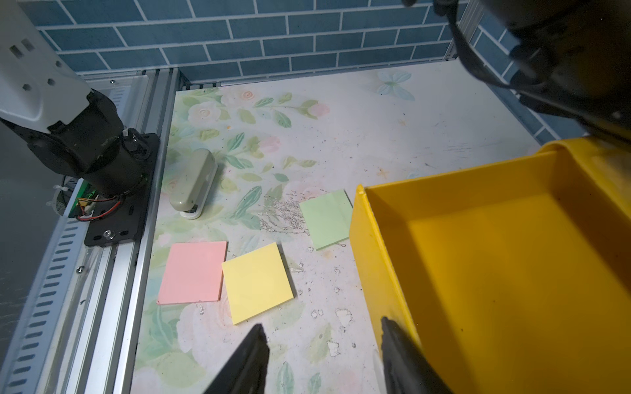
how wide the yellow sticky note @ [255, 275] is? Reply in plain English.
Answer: 0.079m wide.
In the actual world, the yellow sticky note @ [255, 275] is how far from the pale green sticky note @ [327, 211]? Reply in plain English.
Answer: My estimate is 0.139m.
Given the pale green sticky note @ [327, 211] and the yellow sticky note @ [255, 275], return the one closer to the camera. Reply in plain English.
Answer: Closer: the yellow sticky note
